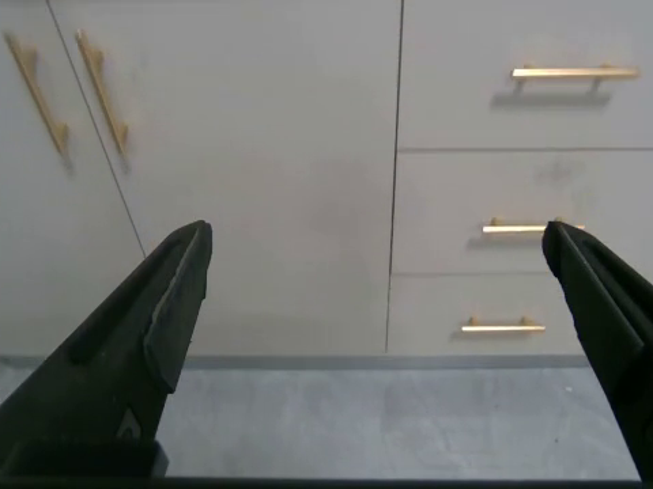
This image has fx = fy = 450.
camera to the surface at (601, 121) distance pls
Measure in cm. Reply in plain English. The estimated depth of the surface at (601, 121) from the camera is 52.6 centimeters.
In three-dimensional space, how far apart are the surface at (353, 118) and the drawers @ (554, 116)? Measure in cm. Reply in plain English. A string stretched from the surface at (353, 118) to the drawers @ (554, 116) would measure 24.5 centimeters.
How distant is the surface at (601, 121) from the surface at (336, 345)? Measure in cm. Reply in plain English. The vector from the surface at (336, 345) to the surface at (601, 121) has a length of 53.0 centimeters.
